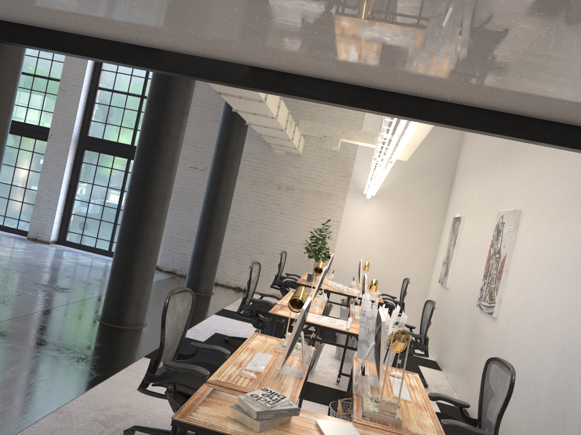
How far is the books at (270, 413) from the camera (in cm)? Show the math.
Endpoints: (237, 404), (299, 412)
True size ≈ 31.3 cm
Apparent size = √((299 - 237)² + (412 - 404)²) = 63 px
Focal length ≈ 500 px
Distance = focal length · true size / apparent size = 500 · 31.3 / 63 = 248.4 cm
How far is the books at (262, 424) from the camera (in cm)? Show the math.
Endpoints: (229, 407), (290, 420)
True size ≈ 31.0 cm
Apparent size = √((290 - 229)² + (420 - 407)²) = 62 px
Distance = focal length · true size / apparent size = 500 · 31.0 / 62 = 250.0 cm
